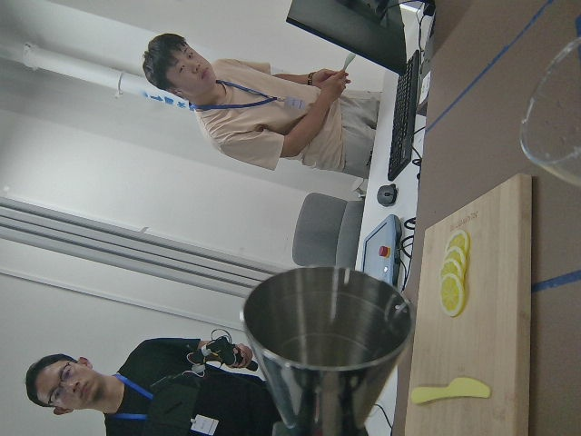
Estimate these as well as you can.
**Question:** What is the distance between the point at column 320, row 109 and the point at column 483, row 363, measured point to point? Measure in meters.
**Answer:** 1.349 m.

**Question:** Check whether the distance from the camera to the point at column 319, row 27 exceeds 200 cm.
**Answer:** No.

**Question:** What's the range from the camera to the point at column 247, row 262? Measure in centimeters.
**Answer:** 70.6 cm.

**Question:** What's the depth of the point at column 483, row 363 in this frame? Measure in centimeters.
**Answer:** 48.1 cm.

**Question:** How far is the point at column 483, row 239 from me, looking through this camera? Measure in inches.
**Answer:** 21.6 in.

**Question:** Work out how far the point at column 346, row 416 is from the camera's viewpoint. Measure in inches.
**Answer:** 7.0 in.

